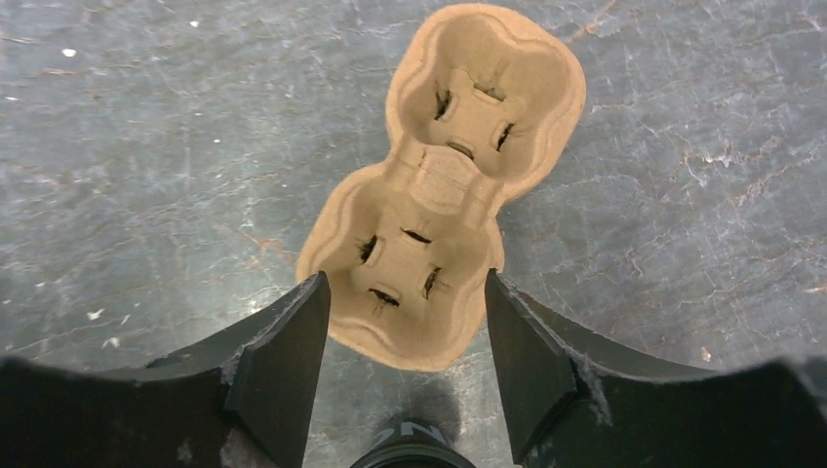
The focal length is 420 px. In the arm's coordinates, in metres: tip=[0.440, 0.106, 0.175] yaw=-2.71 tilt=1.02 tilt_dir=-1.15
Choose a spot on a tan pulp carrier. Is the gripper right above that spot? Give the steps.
Tan pulp carrier: at (438, 196)
Going straight down, the gripper lands at: (405, 286)
Error right in the image ≈ 0.018 m
Error up in the image ≈ 0.049 m
Image right, in the arm's axes = (cos(yaw), sin(yaw)) = (cos(-2.71), sin(-2.71)) = (-0.908, -0.418)
Image up, in the arm's axes = (-sin(yaw), cos(yaw)) = (0.418, -0.908)
Move = error right × image right + error up × image up = 0.018 × (-0.908, -0.418) + 0.049 × (0.418, -0.908) = (0.004, -0.052) m
Goal = tip + move = (0.440, 0.106) + (0.004, -0.052) = (0.444, 0.054) m
Distance to move = √(0.004² + (-0.052)²) = 0.052 m
Lined up (within 0.02 m)? 0.052 ≥ 0.02, so no
